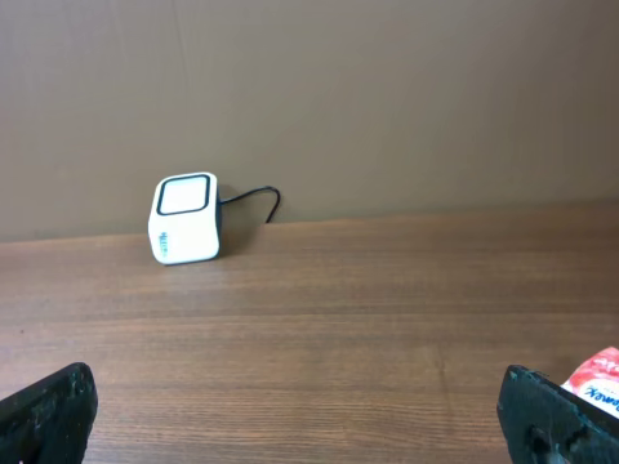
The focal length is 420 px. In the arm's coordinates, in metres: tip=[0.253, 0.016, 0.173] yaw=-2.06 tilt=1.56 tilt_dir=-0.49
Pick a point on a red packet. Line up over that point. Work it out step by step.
Red packet: at (618, 382)
Where the gripper would land: below the picture
Offset right in the picture ≈ 0.190 m
Offset up in the picture ≈ 0.129 m
Picture right, in the arm's axes = (cos(yaw), sin(yaw)) = (cos(-2.06), sin(-2.06)) = (-0.470, -0.883)
Picture up, in the arm's axes = (-sin(yaw), cos(yaw)) = (0.883, -0.470)
Move = offset right · picture right + offset up · picture up = 0.190 · (-0.470, -0.883) + 0.129 · (0.883, -0.470) = (0.025, -0.228) m
New position = tip + move = (0.253, 0.016) + (0.025, -0.228) = (0.278, -0.212) m
Distance to move = √(0.025² + (-0.228)²) = 0.229 m
Already lined up (within 0.02 m)? 0.229 ≥ 0.02, so no
